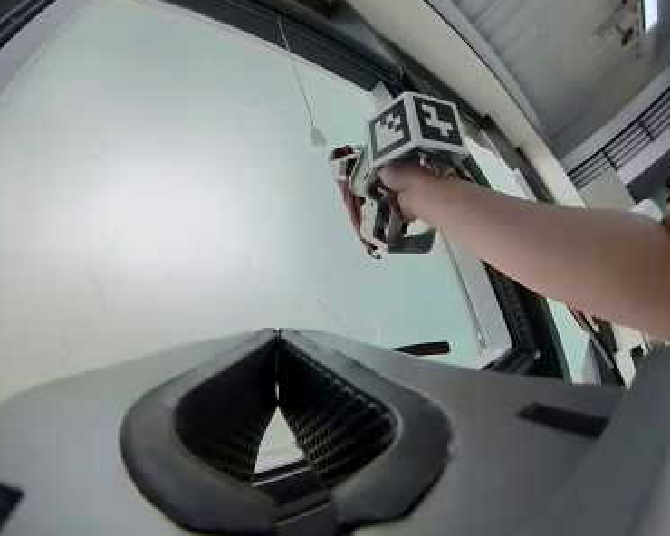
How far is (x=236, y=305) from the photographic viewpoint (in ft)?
0.825

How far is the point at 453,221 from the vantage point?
26.5cm

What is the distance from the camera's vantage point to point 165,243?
22.2 centimetres

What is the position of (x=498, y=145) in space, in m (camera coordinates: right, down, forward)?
(1.457, -0.956, 2.108)

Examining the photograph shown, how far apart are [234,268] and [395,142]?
206mm

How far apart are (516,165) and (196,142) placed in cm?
250.6

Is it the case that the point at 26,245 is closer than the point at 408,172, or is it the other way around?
the point at 26,245

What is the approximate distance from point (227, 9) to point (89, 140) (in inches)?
18.26

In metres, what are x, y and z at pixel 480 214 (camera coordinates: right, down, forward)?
(0.137, -0.044, 0.247)

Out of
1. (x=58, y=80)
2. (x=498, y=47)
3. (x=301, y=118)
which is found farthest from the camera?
(x=498, y=47)

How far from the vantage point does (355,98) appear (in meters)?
0.662

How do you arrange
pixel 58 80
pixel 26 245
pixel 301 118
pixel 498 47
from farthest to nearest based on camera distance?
pixel 498 47
pixel 301 118
pixel 58 80
pixel 26 245

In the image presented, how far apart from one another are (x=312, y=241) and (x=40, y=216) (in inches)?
11.59

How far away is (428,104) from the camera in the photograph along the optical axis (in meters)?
0.246

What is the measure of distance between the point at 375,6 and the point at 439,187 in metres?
1.465

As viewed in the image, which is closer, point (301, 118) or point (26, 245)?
point (26, 245)

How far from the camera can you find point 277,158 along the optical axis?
0.365 metres

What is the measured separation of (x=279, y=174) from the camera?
355mm

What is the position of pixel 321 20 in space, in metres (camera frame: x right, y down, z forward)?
(-0.004, -0.585, 0.489)

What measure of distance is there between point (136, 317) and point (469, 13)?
242.0 centimetres

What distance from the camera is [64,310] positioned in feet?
0.491

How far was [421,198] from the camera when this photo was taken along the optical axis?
28.2cm

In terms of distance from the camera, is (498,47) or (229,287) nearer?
(229,287)
